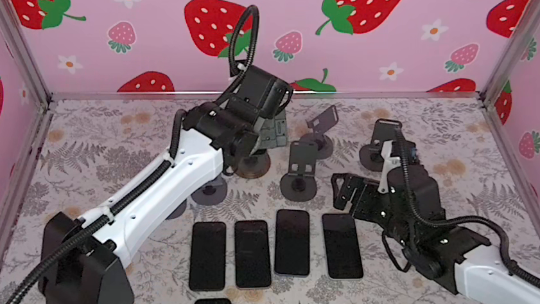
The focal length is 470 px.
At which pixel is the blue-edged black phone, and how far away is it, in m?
(292, 225), 1.001 m
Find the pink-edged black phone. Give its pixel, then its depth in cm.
(252, 250), 95.2 cm
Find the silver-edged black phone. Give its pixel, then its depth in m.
(343, 258), 0.937 m
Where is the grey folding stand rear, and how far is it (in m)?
(321, 122), 1.080 m
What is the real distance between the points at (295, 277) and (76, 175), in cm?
54.6
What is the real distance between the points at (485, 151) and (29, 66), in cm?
113.4
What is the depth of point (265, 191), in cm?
105.2
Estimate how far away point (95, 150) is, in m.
1.12
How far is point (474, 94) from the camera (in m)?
1.27
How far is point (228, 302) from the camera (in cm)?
88.2
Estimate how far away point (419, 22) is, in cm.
111.6
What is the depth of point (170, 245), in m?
0.97
